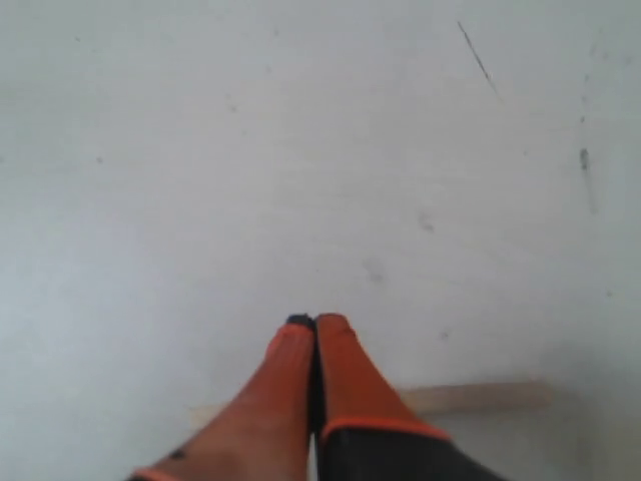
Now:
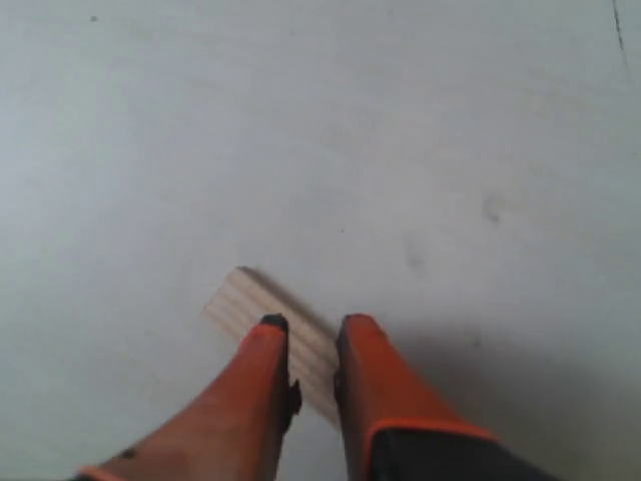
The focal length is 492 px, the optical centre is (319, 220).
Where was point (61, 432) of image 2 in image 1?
out of view
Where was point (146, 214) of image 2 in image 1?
[159, 288]
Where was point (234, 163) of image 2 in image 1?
[222, 233]
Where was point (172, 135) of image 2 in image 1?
[173, 224]
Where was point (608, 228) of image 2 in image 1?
[523, 214]
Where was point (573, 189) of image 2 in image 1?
[486, 191]
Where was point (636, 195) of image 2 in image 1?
[537, 184]
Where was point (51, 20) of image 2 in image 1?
[76, 165]
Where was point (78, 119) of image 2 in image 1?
[101, 230]
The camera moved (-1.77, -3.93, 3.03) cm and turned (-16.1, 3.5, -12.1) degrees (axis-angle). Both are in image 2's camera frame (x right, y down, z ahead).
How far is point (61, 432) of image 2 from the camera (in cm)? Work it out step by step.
Match in image 1: out of view, so can't triangulate
Estimated depth ~ 15.1 cm
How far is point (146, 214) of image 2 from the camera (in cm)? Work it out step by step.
Match in image 1: (159, 288)
Lens distortion: small
Corrected for the turn = (159, 288) rotated by (16.1, -3.5, 12.1) degrees = (127, 110)
Shift in y = 110 - 214 = -104 px
Pixels from centre = 110 - 220 = -110 px
Depth = (focal length * move down - pixels from centre * move ahead) / shift = (492 * (-3.93) - (-110) * 3.03) / (-104) = (-1933.56 - (-333.3)) / (-104) = -1600.26 / (-104) = 15.4 cm
